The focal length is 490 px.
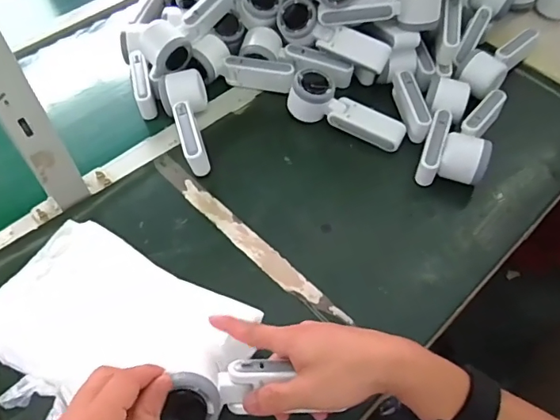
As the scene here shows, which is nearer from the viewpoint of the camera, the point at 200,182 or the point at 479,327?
the point at 200,182

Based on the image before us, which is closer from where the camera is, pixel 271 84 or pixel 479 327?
pixel 271 84

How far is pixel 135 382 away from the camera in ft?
1.095

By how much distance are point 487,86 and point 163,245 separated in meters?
0.494

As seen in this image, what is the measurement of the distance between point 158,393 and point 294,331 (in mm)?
113

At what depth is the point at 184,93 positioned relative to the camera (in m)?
0.671

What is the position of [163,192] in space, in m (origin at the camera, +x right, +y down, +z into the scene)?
(-0.147, -0.022, 0.623)

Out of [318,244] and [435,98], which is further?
[435,98]

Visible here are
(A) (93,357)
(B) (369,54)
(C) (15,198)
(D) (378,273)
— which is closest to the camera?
(A) (93,357)

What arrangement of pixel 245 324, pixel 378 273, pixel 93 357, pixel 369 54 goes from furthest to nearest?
pixel 369 54
pixel 378 273
pixel 93 357
pixel 245 324

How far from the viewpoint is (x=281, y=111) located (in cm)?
70.5

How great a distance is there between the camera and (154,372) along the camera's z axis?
0.354m

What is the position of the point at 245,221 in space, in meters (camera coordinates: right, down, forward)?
(-0.042, 0.015, 0.602)

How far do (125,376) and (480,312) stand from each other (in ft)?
4.501

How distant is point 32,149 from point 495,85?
23.74 inches

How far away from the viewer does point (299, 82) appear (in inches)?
26.23

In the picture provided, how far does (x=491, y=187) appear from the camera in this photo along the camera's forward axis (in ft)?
2.158

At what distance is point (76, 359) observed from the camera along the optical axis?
1.516 ft

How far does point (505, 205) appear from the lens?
2.054 feet

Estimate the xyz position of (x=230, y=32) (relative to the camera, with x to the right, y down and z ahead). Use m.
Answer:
(-0.076, -0.273, 0.758)

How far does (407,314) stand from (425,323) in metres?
0.021

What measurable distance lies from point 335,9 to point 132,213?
0.383 m

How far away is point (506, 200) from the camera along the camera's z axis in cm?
63.2
